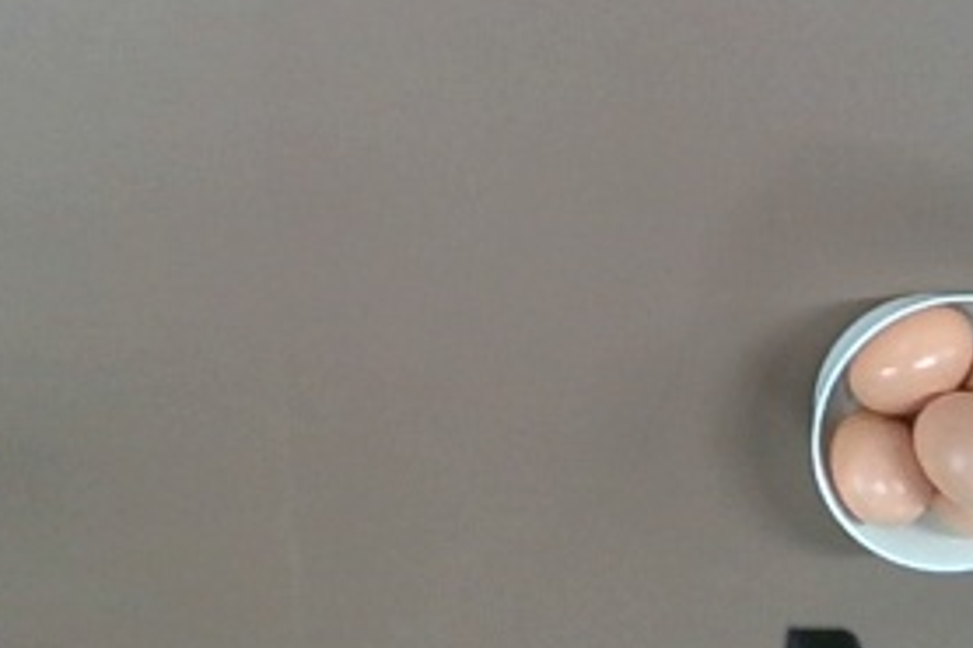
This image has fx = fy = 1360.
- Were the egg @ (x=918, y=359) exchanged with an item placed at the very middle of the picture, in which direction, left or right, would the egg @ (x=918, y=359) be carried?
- Left.
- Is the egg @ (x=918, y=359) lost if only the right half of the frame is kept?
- No.
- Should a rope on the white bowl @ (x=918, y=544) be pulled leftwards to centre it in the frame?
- Yes.
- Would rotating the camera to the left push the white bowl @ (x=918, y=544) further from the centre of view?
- Yes.
